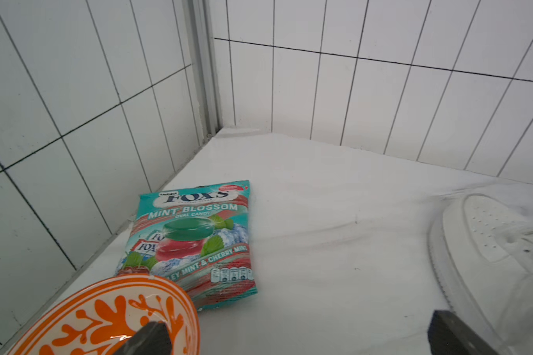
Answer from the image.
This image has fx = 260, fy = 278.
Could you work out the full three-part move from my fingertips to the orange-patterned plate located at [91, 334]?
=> 136 mm to the left, then 85 mm down, then 57 mm forward
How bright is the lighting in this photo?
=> Rather dim and soft
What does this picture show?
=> A packet of Fox's sweets lies on a white surface beside an orange and white patterned object, with a white object at the right and pale tiled walls behind.
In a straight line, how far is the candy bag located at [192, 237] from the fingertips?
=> 183 mm
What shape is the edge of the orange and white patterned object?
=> Its visible edge is curved and rounded.
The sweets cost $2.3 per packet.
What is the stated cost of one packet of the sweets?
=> $2.3 per packet
